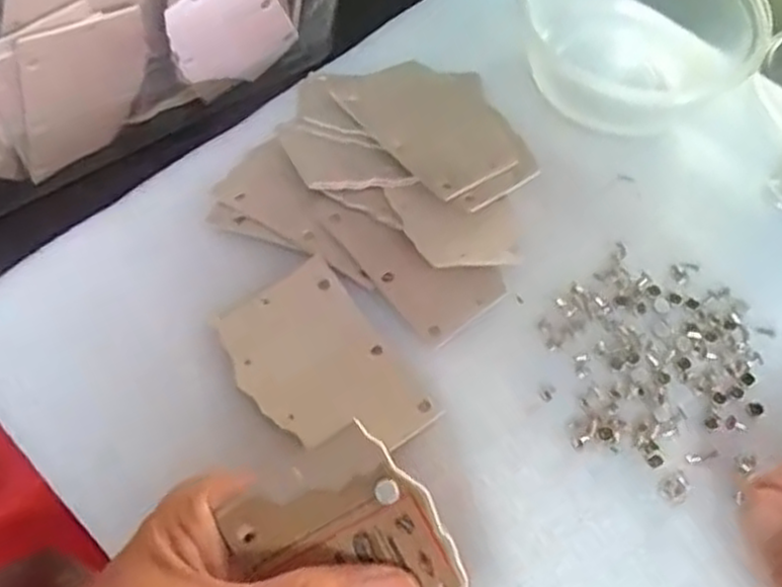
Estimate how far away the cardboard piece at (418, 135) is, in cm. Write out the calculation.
Edge pixels: (320, 79), (538, 171)
Physical size: about 10.9 cm
Apparent size = sqrt((538 - 320)^2 + (171 - 79)^2) = 237 px
Focal length: about 760 px
Distance = focal length * physical size / apparent size = 760 * 10.9 / 237 = 35.0 cm
